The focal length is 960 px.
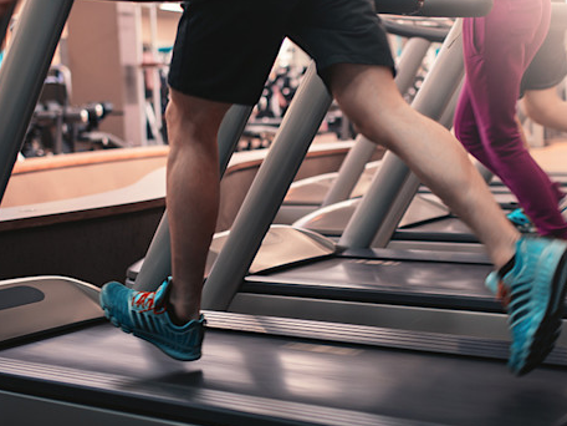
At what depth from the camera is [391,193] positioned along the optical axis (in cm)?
302

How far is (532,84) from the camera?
131 inches

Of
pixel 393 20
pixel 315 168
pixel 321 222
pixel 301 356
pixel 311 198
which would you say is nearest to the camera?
pixel 301 356

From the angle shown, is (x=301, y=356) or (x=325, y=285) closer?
(x=301, y=356)

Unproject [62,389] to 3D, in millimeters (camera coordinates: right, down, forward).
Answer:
(-364, 290, 1584)

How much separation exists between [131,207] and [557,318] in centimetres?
198

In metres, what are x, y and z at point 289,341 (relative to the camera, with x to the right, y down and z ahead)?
(0.01, 0.25, 1.92)

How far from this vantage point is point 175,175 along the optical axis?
5.20ft

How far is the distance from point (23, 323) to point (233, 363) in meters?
0.52

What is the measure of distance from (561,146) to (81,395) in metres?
9.78

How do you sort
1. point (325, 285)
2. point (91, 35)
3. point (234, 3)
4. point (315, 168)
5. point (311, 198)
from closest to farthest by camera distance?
1. point (234, 3)
2. point (325, 285)
3. point (311, 198)
4. point (315, 168)
5. point (91, 35)

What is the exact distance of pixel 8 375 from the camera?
1.65m

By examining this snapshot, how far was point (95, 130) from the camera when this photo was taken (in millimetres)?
8559

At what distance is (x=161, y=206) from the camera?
3.37 m

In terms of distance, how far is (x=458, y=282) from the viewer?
8.28 ft

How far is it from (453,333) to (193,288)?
2.73 feet

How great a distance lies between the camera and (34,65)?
1.62 metres

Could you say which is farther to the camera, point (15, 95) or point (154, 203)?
point (154, 203)

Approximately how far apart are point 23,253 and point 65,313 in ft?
2.72

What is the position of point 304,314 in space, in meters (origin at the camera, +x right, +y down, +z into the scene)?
(0.05, 0.26, 2.45)

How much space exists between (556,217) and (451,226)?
1.48m

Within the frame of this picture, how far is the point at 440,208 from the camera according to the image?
406 cm

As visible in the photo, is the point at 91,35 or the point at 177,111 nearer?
the point at 177,111
